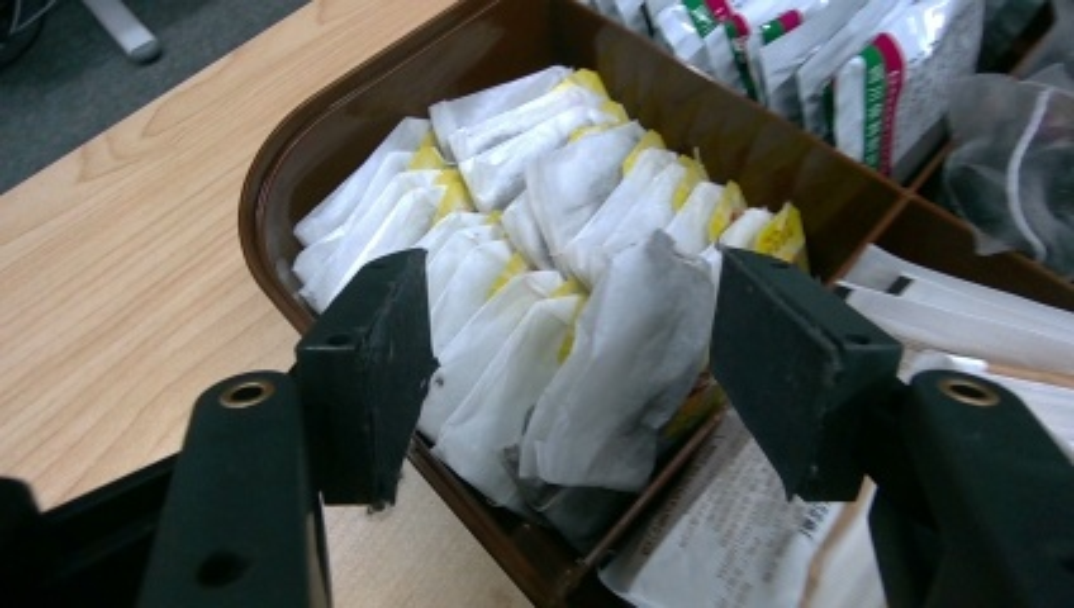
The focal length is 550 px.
The length of the tea bag at column 614, row 396 is what? A rough figure will do. Tell me briefly.

53 millimetres, roughly.

Quick one: depth of the dark brown compartment box? A rough figure will do. Tell me briefly.

173 millimetres, roughly.

Between the dark brown compartment box at column 490, row 41 and the tea bag at column 614, row 396, how far is it? A rough figure will do. Tell me briefly.

About 121 millimetres apart.

What is the depth value of the tea bag at column 614, row 396? A rough figure will do. Tell me briefly.

117 millimetres.

